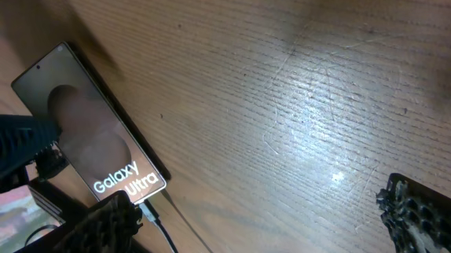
Input: Which direction and how far sideways to align the fingertips with the phone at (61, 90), in inches? Use a full sentence.
Output: The lateral shift required before the jaws line up with the phone is 6.9 inches to the left.
Input: I need the approach-axis distance from the fingertips to the phone. [inches] Use a full sentence.
Output: Ignoring sideways offset, the phone is ahead of the fingertips along the gripper's pointing direction by 5.9 inches.
